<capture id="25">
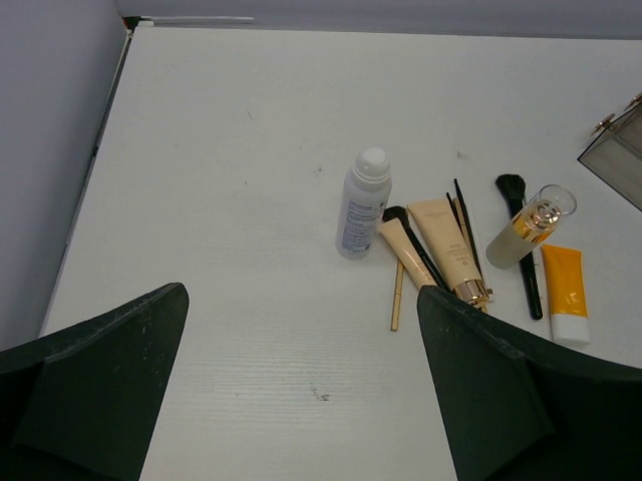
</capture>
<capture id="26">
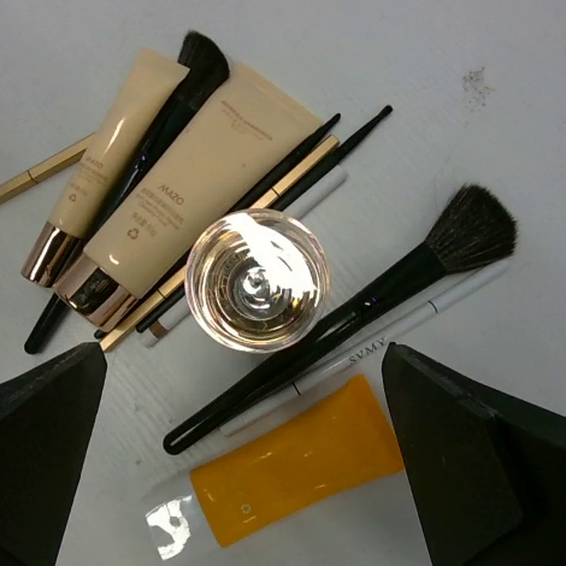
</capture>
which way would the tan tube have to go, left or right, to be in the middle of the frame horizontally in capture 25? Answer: left
